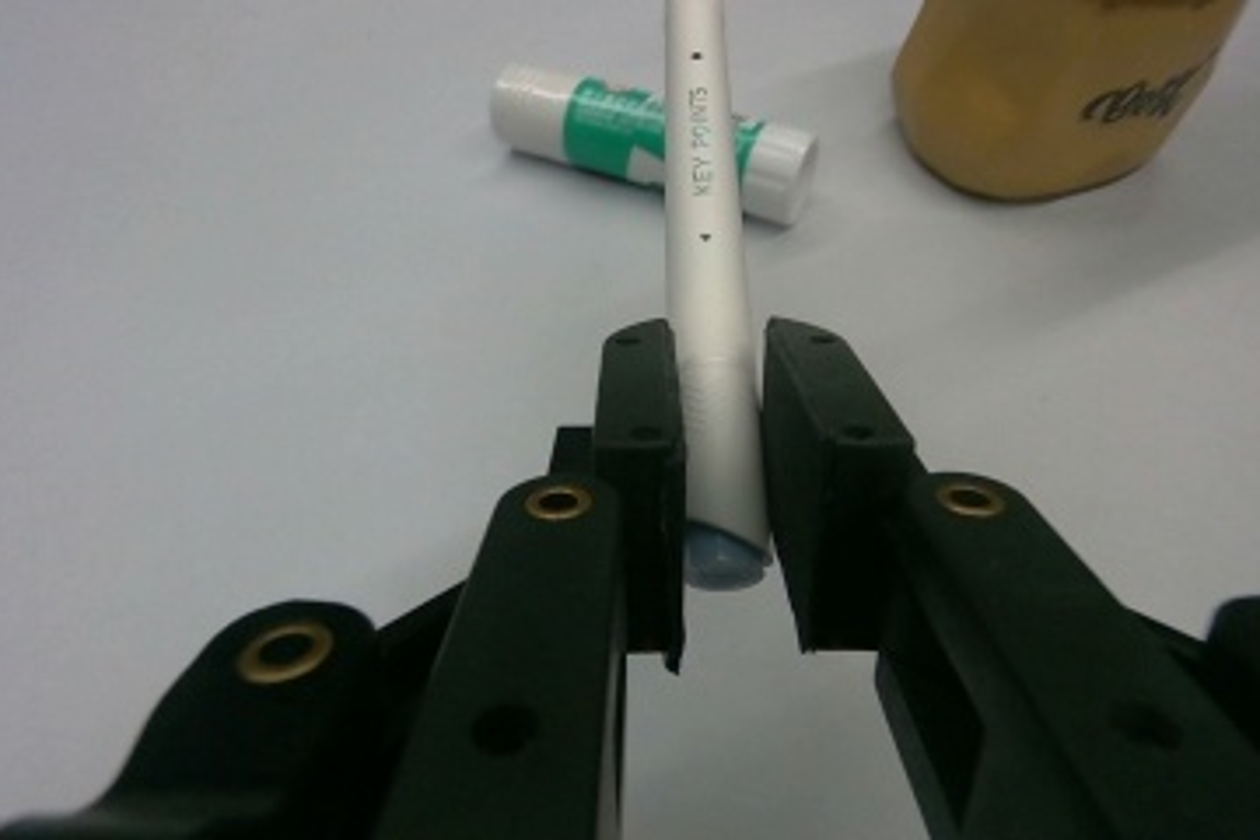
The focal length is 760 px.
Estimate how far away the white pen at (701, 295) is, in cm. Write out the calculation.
Real size: about 1.1 cm
Edge pixels: (666, 298), (743, 293)
Size in the image = sqrt((743 - 666)^2 + (298 - 293)^2) = 77 px
Depth = focal length * real size / size in the image = 760 * 1.1 / 77 = 10.9 cm
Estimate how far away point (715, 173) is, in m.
0.120
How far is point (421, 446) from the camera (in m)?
0.181
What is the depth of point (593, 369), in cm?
19.3
